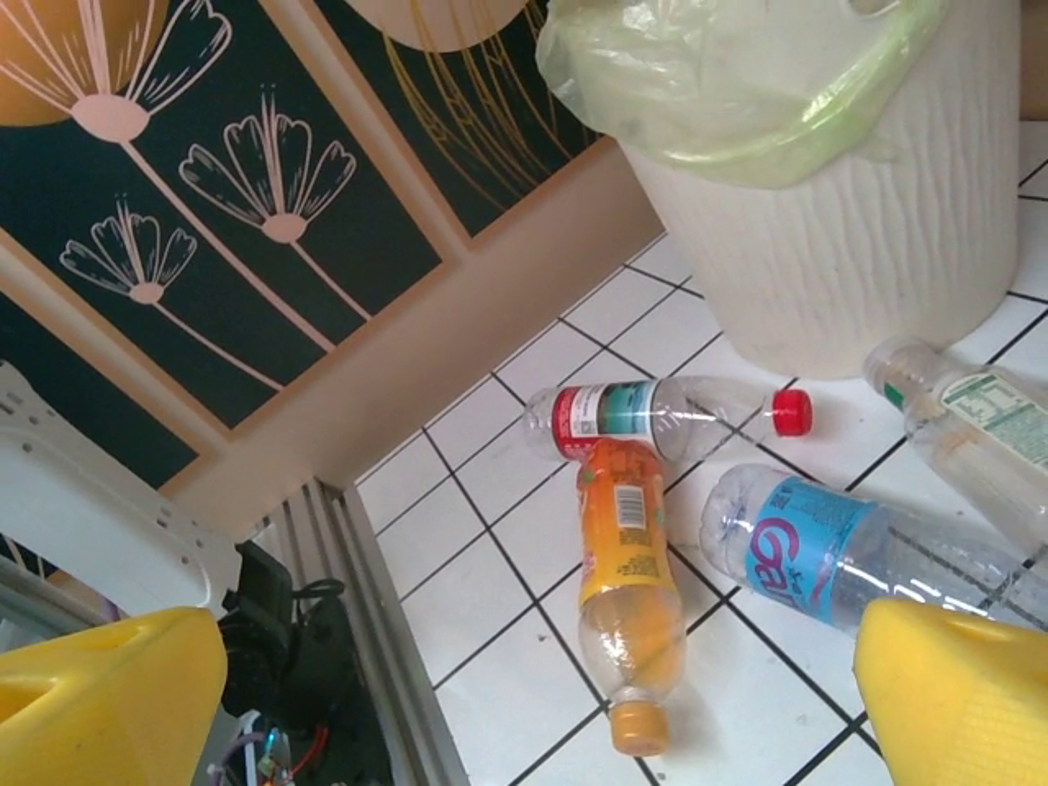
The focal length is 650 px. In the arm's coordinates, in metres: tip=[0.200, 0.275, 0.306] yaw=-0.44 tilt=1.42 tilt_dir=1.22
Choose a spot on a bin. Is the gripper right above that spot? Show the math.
Bin: pixel (819, 213)
Spot straight below the gripper: below the image
Gap right in the image: about 0.124 m
Gap up in the image: about 0.316 m
Image right, in the arm's axes = (cos(yaw), sin(yaw)) = (cos(-0.44), sin(-0.44)) = (0.905, -0.426)
Image up, in the arm's axes = (-sin(yaw), cos(yaw)) = (0.426, 0.905)
Move = gap right * image right + gap up * image up = 0.124 * (0.905, -0.426) + 0.316 * (0.426, 0.905) = (0.247, 0.233) m
Goal = tip + move = (0.200, 0.275) + (0.247, 0.233) = (0.447, 0.508) m
Distance to move = sqrt(0.247^2 + 0.233^2) = 0.340 m
Lined up (within 0.02 m)? 0.340 >= 0.02, so no
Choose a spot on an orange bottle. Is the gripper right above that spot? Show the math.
Orange bottle: pixel (623, 565)
Spot straight below the gripper: below the image
Gap right in the image: about -0.060 m
Gap up in the image: about 0.198 m
Image right, in the arm's axes = (cos(yaw), sin(yaw)) = (cos(-0.44), sin(-0.44)) = (0.905, -0.426)
Image up, in the arm's axes = (-sin(yaw), cos(yaw)) = (0.426, 0.905)
Move = gap right * image right + gap up * image up = -0.060 * (0.905, -0.426) + 0.198 * (0.426, 0.905) = (0.030, 0.205) m
Goal = tip + move = (0.200, 0.275) + (0.030, 0.205) = (0.230, 0.480) m
Distance to move = sqrt(0.030^2 + 0.205^2) = 0.207 m
Lined up (within 0.02 m)? 0.207 >= 0.02, so no
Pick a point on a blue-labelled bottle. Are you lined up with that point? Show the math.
Blue-labelled bottle: pixel (819, 549)
Spot straight below the gripper: below the image
Gap right in the image: about 0.045 m
Gap up in the image: about 0.162 m
Image right, in the arm's axes = (cos(yaw), sin(yaw)) = (cos(-0.44), sin(-0.44)) = (0.905, -0.426)
Image up, in the arm's axes = (-sin(yaw), cos(yaw)) = (0.426, 0.905)
Move = gap right * image right + gap up * image up = 0.045 * (0.905, -0.426) + 0.162 * (0.426, 0.905) = (0.110, 0.127) m
Goal = tip + move = (0.200, 0.275) + (0.110, 0.127) = (0.310, 0.402) m
Distance to move = sqrt(0.110^2 + 0.127^2) = 0.168 m
Lined up (within 0.02 m)? 0.168 >= 0.02, so no
